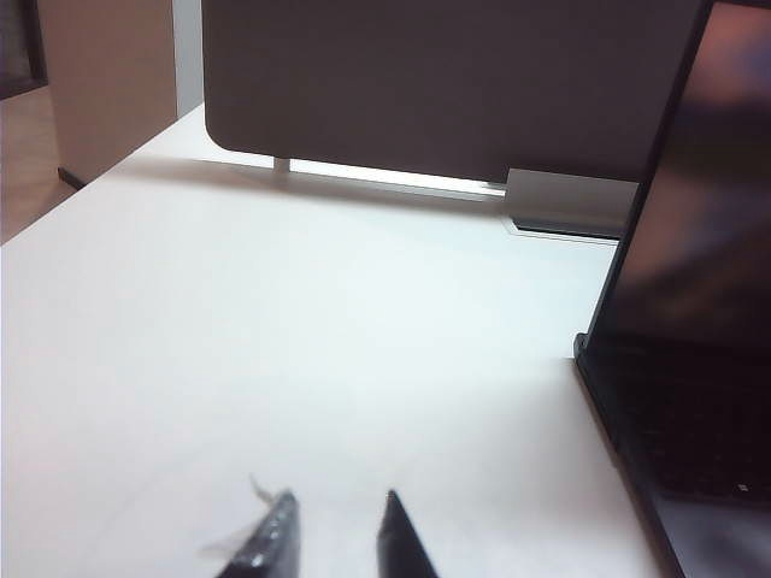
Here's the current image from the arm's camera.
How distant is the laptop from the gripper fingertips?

About 38.7 cm.

